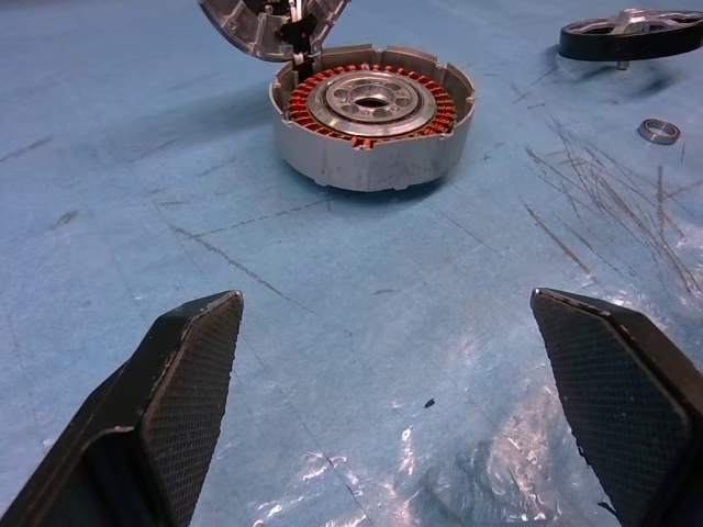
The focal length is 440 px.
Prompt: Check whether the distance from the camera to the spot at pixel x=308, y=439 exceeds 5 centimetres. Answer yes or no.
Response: Yes.

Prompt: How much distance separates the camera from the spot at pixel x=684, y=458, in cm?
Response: Roughly 6.0 centimetres from the viewpoint.

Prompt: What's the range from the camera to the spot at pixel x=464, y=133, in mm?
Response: Depth: 187 millimetres.

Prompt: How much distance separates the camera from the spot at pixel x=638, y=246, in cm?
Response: Maybe 18.1 centimetres.

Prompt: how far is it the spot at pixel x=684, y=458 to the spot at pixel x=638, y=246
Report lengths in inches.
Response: Straight line: 5.8 inches.

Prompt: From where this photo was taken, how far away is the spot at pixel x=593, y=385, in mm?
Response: Roughly 80 millimetres from the viewpoint.

